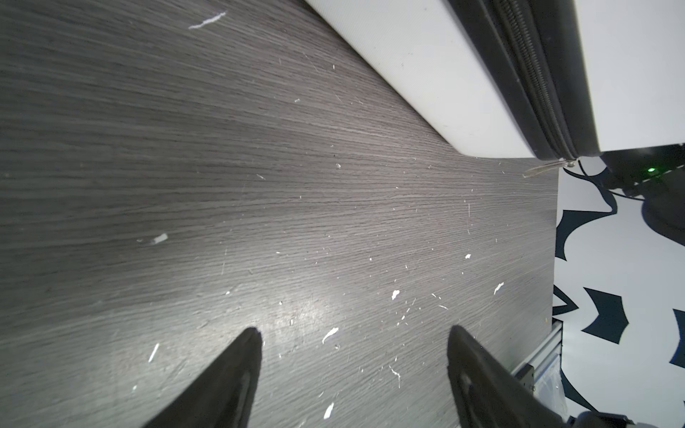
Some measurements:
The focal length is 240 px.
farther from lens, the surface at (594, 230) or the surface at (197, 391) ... surface at (594, 230)
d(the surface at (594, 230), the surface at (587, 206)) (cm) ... 5.3
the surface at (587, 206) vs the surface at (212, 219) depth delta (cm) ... 41.3
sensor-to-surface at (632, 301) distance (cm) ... 50.5
